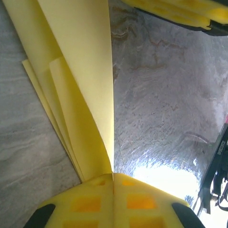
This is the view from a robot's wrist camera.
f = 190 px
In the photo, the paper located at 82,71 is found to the left of the gripper.
